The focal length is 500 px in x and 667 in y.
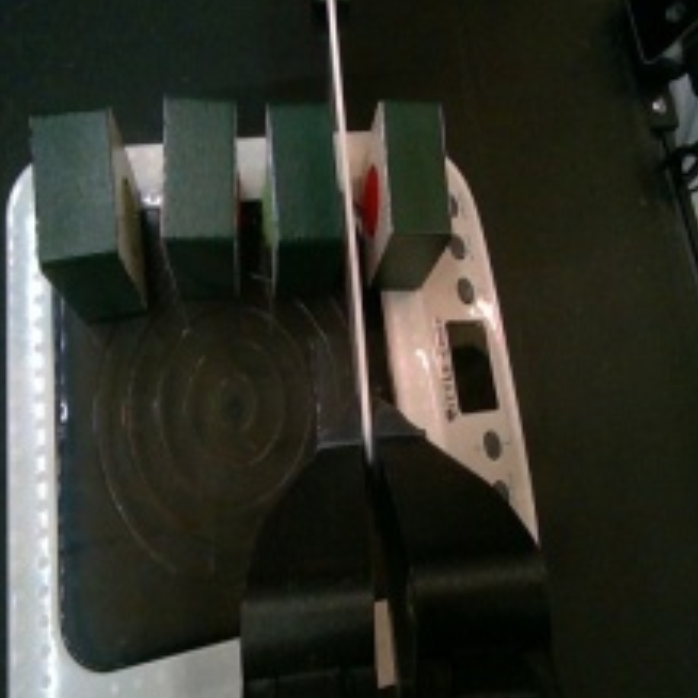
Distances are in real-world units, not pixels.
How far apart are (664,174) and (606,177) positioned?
0.04m

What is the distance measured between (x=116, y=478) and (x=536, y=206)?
0.684 ft

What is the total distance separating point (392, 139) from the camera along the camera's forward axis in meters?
0.16

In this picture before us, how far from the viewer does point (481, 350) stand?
0.20m

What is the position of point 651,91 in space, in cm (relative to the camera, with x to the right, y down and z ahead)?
(17.1, -10.9, 28.0)

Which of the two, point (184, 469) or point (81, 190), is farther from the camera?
point (184, 469)

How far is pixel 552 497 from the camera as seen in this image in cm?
22.2

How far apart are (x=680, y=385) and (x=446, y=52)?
17.3cm

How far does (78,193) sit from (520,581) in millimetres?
136

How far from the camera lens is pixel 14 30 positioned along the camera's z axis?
0.22m

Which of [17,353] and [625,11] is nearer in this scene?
[17,353]

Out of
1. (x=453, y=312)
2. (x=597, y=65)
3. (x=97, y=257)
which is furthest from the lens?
(x=597, y=65)

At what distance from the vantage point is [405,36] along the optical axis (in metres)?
0.26

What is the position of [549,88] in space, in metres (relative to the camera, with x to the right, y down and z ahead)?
(0.107, -0.104, 0.265)

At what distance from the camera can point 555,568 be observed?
0.22 m

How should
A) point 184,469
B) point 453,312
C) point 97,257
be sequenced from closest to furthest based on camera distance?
point 97,257
point 184,469
point 453,312

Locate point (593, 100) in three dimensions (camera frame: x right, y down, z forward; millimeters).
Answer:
(133, -101, 270)

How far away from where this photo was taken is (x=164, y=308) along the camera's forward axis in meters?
0.18

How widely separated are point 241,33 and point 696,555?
284 mm

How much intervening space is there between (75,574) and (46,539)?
1.2 cm

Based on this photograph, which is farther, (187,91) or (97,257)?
(187,91)

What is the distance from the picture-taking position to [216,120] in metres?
0.15

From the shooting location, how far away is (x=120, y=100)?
0.727 ft
